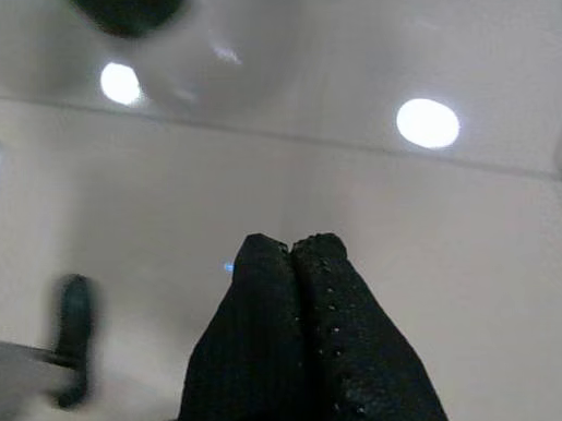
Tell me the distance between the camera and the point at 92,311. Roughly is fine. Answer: Around 60 centimeters.
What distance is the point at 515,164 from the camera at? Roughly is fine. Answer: 62 centimeters.
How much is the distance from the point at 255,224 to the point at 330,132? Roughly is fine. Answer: ~17 centimeters
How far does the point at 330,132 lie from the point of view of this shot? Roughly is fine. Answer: It's about 63 centimeters away.
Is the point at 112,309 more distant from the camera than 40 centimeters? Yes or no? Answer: Yes
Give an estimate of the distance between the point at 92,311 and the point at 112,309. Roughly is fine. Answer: roughly 3 centimeters
